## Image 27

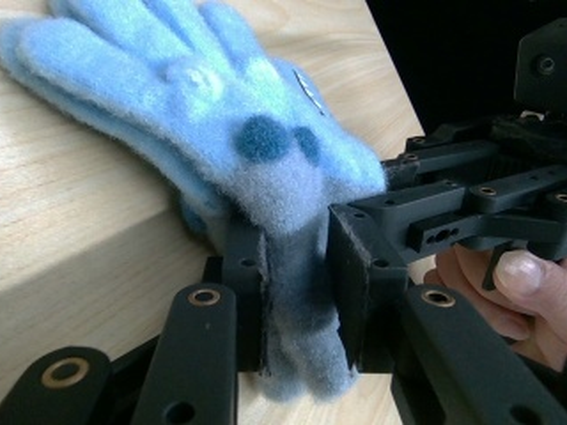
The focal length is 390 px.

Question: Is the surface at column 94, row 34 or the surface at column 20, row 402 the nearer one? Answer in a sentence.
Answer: It looks like the surface at column 20, row 402 is nearer.

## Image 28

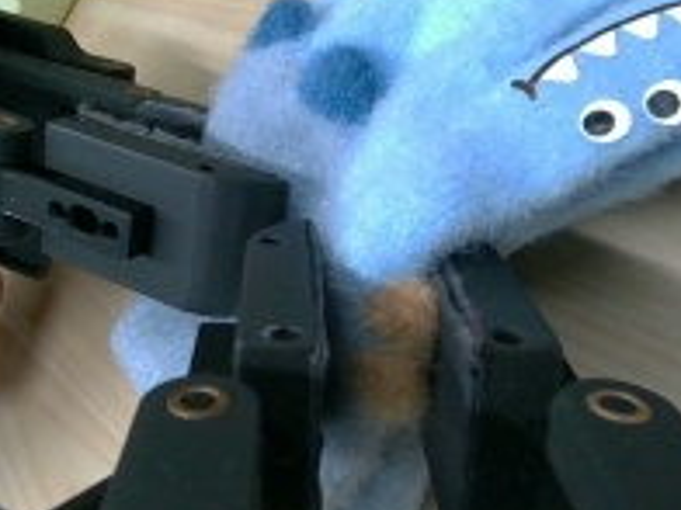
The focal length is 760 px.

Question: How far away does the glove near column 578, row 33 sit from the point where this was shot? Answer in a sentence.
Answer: That's 93 mm.

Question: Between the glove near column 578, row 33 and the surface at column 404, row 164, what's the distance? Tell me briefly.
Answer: Roughly 27 mm.

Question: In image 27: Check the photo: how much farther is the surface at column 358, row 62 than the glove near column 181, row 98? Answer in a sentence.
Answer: The gap is 215 mm.

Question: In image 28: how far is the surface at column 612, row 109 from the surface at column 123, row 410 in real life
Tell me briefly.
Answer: roughly 133 mm

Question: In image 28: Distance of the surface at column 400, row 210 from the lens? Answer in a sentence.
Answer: The surface at column 400, row 210 sits about 90 mm away.

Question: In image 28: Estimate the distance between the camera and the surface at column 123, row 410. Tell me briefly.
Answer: 176 mm.

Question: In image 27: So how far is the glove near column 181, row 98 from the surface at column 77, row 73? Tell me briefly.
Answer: Close to 21 mm.

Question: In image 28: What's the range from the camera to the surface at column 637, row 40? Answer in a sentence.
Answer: The camera is 84 mm from the surface at column 637, row 40.

